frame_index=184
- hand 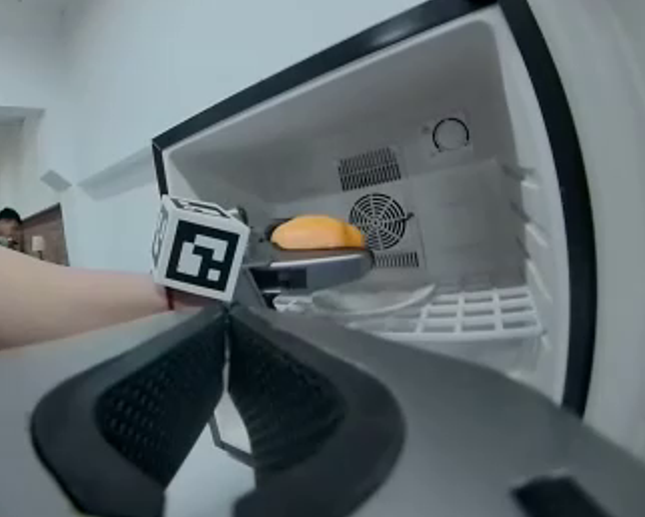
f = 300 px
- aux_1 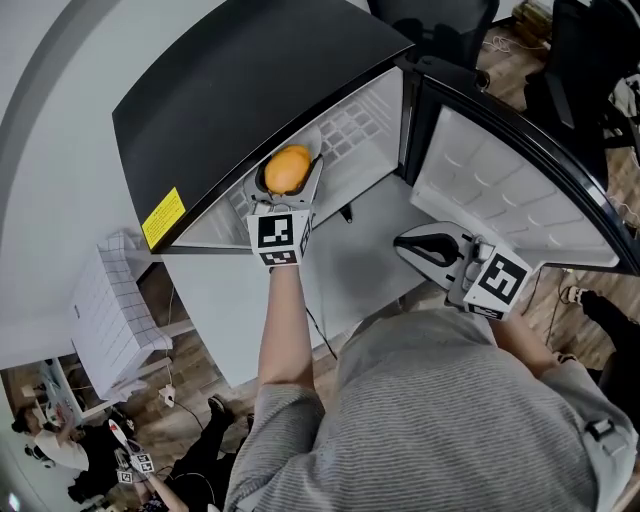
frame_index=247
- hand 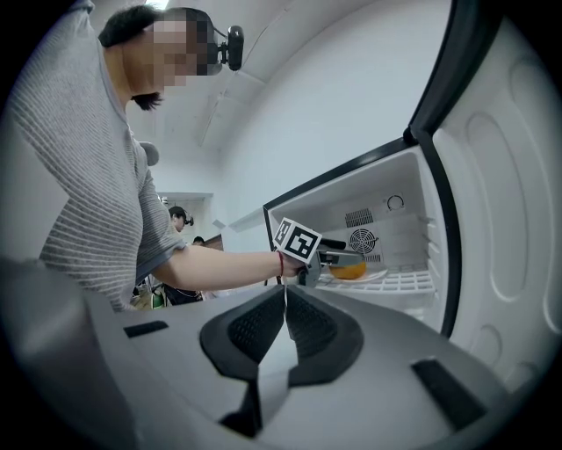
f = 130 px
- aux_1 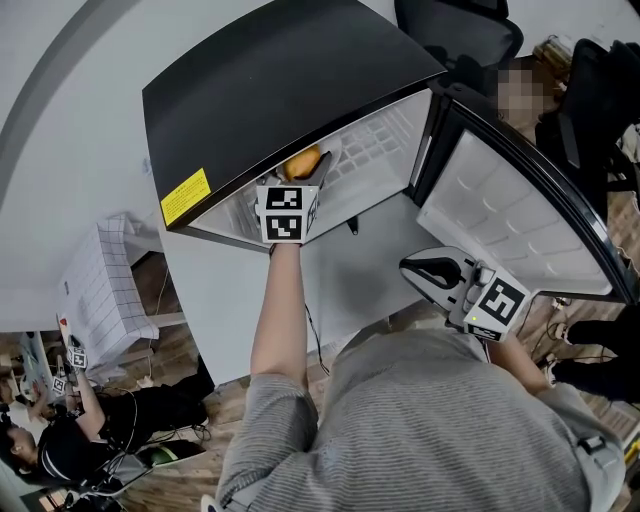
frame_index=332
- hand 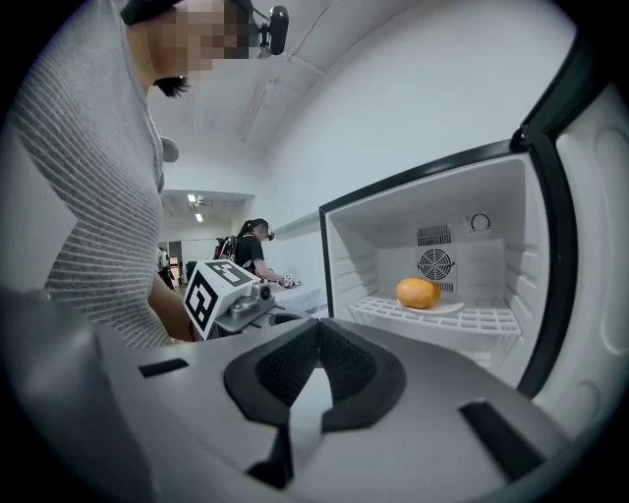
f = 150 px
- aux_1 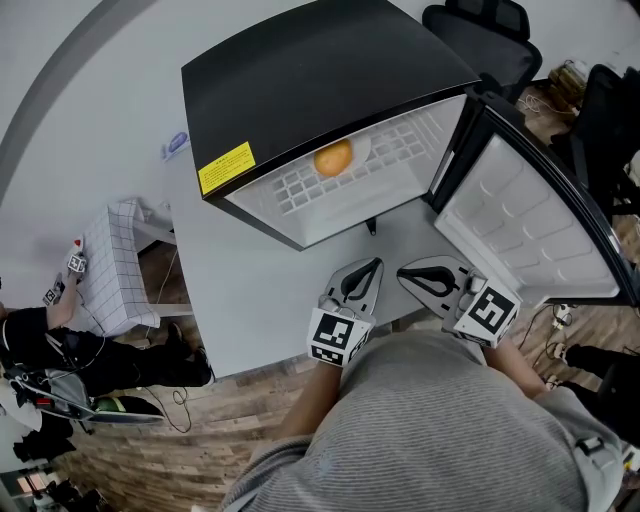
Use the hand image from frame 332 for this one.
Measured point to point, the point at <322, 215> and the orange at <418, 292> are 275 mm apart.
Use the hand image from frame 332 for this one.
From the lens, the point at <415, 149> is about 633 mm away.
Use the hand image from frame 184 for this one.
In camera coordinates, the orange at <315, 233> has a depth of 294 mm.
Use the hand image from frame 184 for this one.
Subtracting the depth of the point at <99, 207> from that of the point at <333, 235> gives -1463 mm.
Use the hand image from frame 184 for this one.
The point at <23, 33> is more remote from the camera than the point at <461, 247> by 689 mm.
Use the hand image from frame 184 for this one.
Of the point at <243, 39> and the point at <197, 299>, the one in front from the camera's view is the point at <197, 299>.
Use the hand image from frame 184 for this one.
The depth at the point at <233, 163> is 411 mm.
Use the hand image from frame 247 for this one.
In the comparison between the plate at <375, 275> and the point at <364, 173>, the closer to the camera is the point at <364, 173>.
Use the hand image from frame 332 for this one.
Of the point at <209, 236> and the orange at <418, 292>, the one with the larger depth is the point at <209, 236>.
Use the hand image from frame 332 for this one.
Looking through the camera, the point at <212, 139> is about 1843 mm away.
